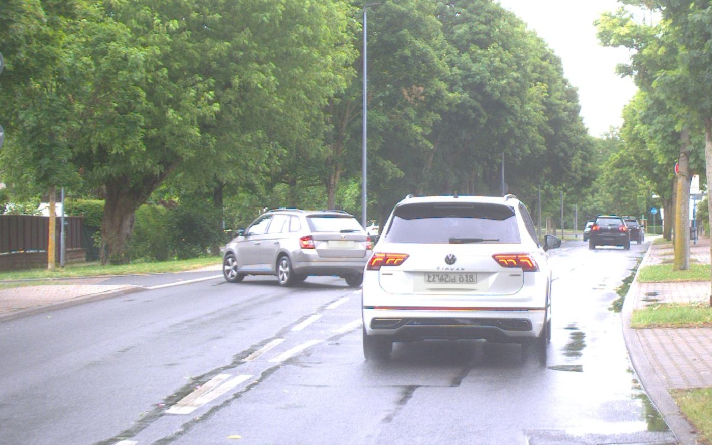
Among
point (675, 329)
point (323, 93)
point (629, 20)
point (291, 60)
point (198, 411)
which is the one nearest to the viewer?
point (198, 411)

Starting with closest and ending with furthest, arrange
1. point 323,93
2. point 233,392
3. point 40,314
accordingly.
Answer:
point 233,392, point 40,314, point 323,93

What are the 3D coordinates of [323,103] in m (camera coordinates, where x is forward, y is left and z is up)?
(60.24, 1.13, 4.09)

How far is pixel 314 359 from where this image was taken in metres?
16.7

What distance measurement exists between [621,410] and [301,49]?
42418mm

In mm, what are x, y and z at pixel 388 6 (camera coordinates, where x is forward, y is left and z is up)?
(62483, -1160, 7680)

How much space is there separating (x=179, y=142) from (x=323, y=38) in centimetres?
596

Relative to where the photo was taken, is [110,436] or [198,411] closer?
[110,436]

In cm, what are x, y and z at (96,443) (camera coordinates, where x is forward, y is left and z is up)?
(1103, 164, -138)

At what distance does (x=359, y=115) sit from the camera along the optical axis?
65393 mm

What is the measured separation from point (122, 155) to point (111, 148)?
0.43 metres

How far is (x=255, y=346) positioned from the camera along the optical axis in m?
18.5

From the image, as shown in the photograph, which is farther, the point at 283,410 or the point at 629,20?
the point at 629,20

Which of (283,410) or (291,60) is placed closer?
(283,410)

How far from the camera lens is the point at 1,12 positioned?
845 inches

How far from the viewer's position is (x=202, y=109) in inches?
1948

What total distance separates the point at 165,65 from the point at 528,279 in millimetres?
34688

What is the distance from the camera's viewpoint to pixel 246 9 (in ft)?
167

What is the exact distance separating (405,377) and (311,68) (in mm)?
36752

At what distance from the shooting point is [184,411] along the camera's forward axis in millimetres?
12719

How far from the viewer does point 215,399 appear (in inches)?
528

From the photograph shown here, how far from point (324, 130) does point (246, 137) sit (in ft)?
26.8

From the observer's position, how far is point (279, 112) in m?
53.9
